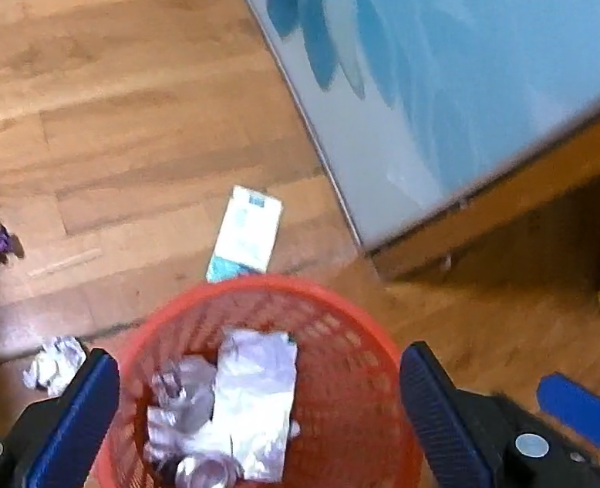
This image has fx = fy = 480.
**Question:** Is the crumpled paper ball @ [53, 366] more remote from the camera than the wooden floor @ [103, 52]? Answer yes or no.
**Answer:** No.

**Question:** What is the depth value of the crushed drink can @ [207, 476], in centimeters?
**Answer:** It's roughly 44.5 cm from the lens.

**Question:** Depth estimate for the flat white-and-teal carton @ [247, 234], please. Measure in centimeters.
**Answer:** 64.7 cm or so.

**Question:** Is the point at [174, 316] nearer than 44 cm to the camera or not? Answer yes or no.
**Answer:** Yes.

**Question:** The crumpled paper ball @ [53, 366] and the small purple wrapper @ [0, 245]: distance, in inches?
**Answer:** About 6.5 in apart.

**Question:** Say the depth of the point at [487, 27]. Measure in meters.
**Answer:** Roughly 0.404 m.

